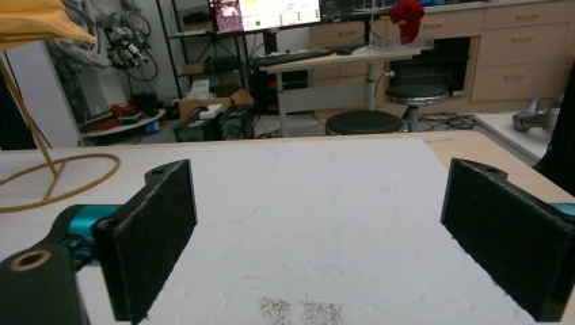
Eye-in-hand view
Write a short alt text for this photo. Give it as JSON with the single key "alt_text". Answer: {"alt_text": "Open black gripper jaws above a white tabletop in a cluttered workroom"}
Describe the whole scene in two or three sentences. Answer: A pair of dark gripper jaws is held open over a mostly bare white tabletop, with a yellow wire stand holding something yellow at the left. Behind the table is a cluttered room with stools, a desk, a screen that is switched on, shelving and wooden drawers.
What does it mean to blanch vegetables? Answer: Boil them briefly, then cool them in ice water.
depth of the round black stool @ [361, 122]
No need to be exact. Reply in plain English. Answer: It's roughly 120 cm from the lens.
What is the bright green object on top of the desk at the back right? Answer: It's red, not green.
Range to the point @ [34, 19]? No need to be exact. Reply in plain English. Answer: Roughly 28 cm.
